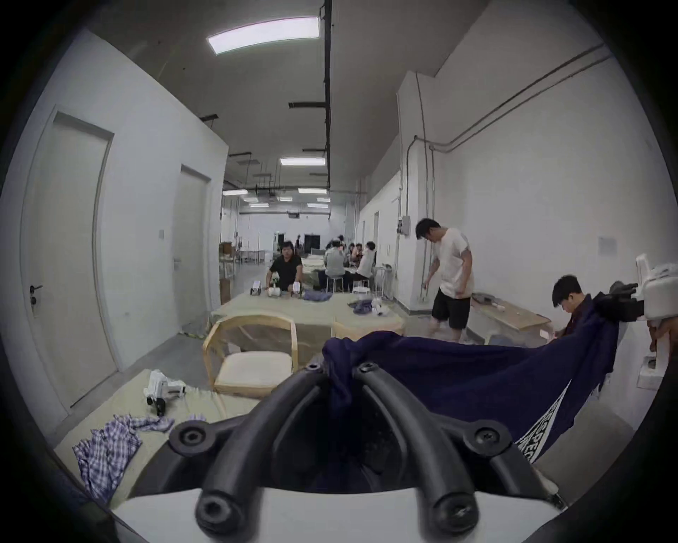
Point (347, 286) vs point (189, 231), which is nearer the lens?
point (189, 231)

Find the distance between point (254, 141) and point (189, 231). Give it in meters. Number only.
5.15

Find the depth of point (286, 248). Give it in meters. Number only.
3.09

